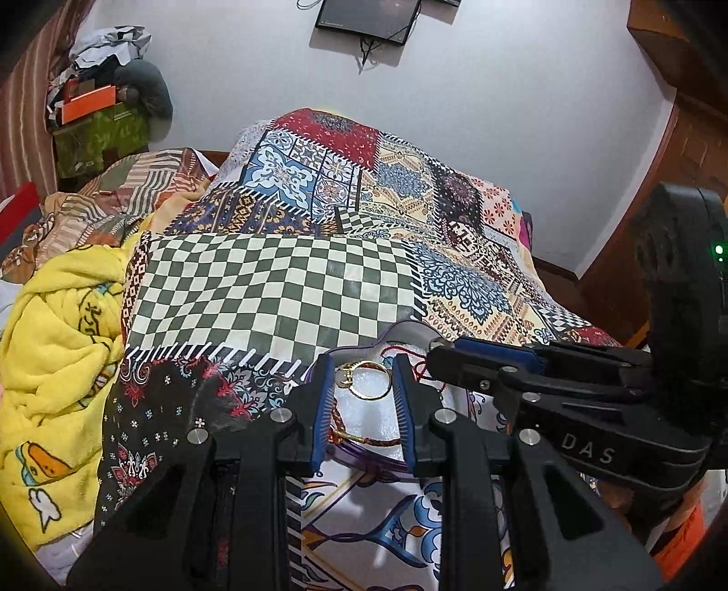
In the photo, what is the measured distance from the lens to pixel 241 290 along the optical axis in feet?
0.639

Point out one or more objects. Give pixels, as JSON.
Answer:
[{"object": "braided bracelet", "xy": [364, 439]}, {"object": "gold bangle", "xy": [366, 382]}, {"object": "wooden door", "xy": [663, 153]}, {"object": "yellow blanket", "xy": [50, 364]}]

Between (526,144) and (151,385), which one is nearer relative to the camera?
(151,385)

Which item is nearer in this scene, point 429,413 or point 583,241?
point 429,413

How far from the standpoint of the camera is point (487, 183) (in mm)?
722

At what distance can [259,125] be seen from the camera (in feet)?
1.598

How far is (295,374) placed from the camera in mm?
170

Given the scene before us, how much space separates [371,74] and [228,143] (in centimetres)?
79.6

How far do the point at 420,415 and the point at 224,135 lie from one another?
61.05 inches

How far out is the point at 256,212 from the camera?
1.220 feet

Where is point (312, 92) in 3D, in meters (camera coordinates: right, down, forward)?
(-0.247, -0.938, 1.039)

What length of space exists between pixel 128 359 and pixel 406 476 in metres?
0.215

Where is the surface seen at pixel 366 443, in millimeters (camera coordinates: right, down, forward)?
(1, 70, 118)

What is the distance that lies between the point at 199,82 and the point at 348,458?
62.68 inches

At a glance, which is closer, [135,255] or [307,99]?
[135,255]

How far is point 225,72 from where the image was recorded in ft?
2.928

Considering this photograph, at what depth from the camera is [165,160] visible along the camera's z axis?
0.628m

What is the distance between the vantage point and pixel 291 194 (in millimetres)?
411
